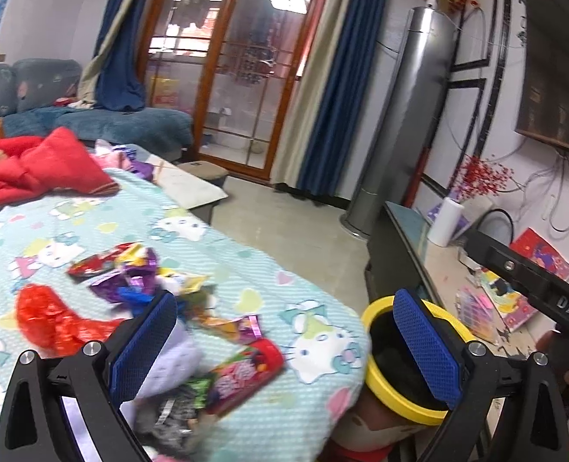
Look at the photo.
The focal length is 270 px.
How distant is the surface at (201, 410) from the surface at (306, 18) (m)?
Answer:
2.6 m
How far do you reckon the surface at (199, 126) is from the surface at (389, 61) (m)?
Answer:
1.8 m
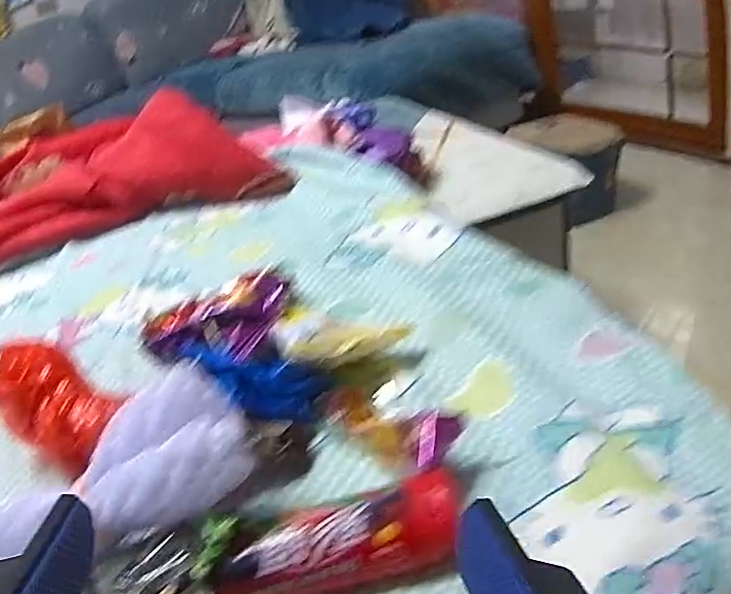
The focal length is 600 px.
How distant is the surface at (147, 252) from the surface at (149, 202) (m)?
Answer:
0.1 m
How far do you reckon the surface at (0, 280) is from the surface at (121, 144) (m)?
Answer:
0.2 m
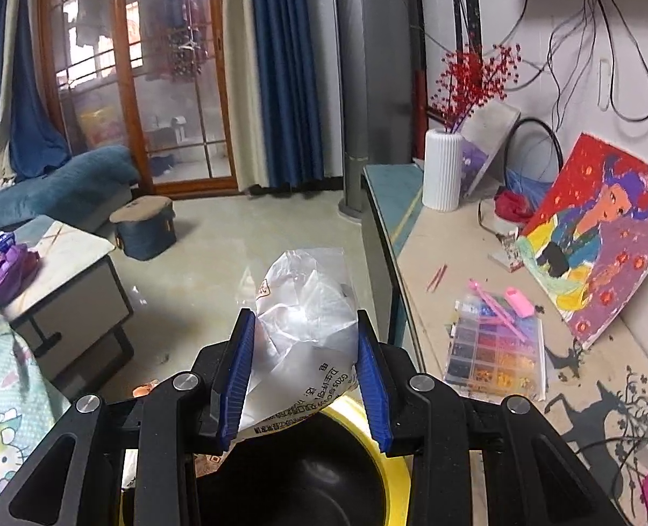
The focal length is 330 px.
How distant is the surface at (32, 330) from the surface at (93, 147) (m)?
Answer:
2.2 m
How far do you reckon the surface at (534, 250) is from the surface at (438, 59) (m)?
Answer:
1.1 m
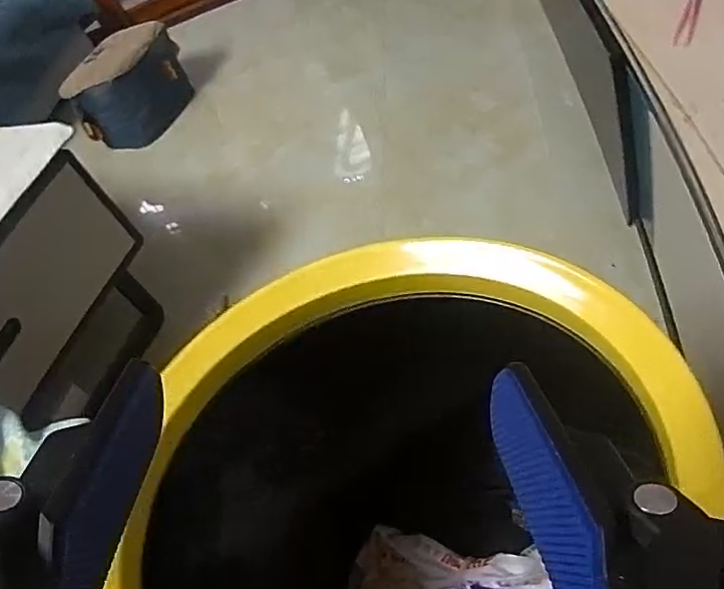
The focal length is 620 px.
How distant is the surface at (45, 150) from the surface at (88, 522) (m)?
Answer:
0.9 m
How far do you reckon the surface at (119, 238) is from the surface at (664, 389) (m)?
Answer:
0.9 m
